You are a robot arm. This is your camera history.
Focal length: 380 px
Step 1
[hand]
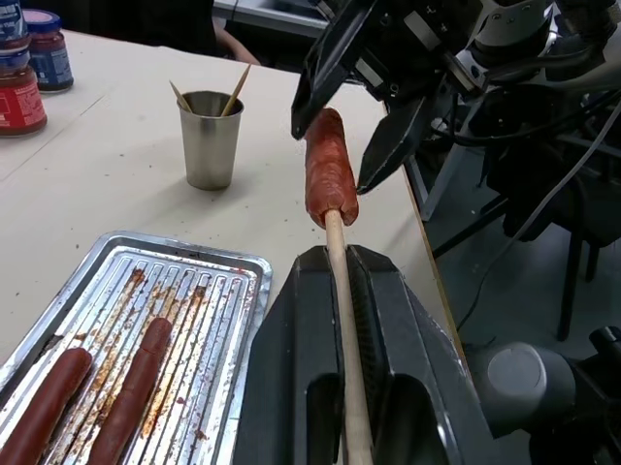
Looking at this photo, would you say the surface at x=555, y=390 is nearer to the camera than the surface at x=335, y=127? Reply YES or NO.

NO

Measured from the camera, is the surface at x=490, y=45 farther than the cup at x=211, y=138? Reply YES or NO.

NO

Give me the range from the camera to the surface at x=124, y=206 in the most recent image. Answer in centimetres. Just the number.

37.3

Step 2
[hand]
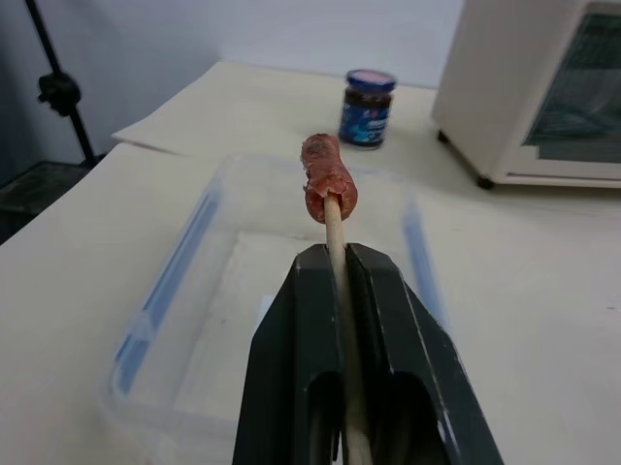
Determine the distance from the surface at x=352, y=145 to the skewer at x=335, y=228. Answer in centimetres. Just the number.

37.0

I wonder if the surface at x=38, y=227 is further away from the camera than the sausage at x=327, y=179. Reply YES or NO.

YES

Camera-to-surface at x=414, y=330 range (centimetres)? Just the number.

6.4

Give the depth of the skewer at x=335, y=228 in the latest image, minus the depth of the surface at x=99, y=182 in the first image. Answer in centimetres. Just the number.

-29.3

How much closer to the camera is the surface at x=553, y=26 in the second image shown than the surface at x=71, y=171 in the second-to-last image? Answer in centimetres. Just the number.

10.2

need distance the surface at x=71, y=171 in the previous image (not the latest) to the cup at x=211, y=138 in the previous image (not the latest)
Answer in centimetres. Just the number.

15.8

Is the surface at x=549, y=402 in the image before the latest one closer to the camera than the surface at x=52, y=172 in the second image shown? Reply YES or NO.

YES

